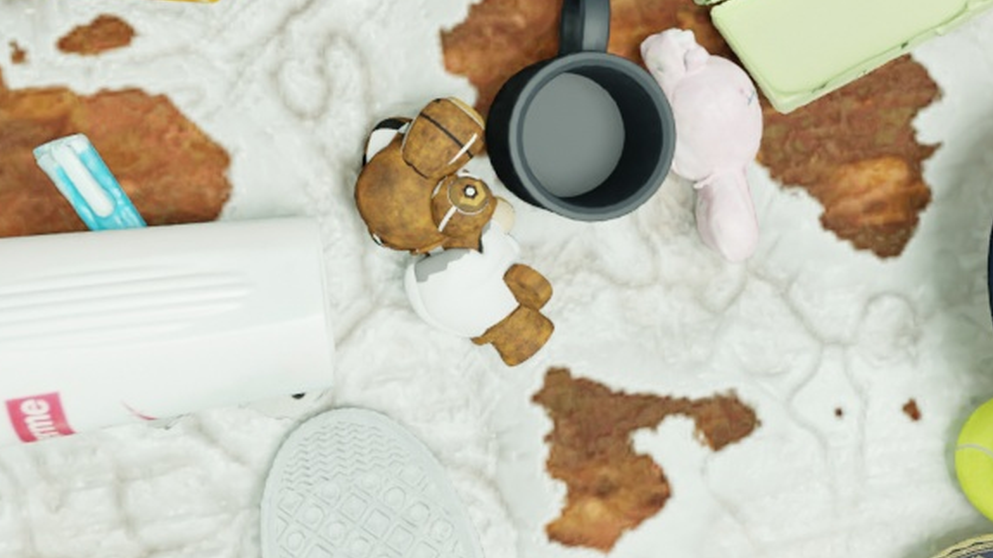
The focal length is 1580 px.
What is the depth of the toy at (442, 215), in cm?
68.2
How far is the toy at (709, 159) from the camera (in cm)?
71.9
